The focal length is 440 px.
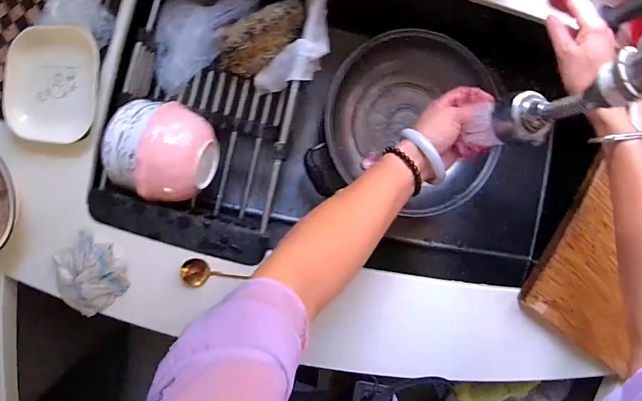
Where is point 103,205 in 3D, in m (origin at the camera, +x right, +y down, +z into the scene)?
(-0.261, 0.014, 0.479)

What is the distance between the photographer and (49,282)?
1.561 ft

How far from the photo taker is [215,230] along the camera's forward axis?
0.482 metres

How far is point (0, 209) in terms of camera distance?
1.438 feet

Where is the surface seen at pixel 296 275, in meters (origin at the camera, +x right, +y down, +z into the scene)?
(-0.019, 0.059, 0.336)

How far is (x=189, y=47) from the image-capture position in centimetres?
51.5

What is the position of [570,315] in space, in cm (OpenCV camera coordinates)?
(33.3, 16.5, 49.8)

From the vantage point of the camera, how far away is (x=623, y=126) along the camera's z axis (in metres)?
0.478

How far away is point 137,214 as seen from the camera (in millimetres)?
480

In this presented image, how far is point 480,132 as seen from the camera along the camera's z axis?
0.483m

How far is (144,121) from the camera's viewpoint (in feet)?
1.487

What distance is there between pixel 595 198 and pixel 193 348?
50.3cm

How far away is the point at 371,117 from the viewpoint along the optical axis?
27.23 inches
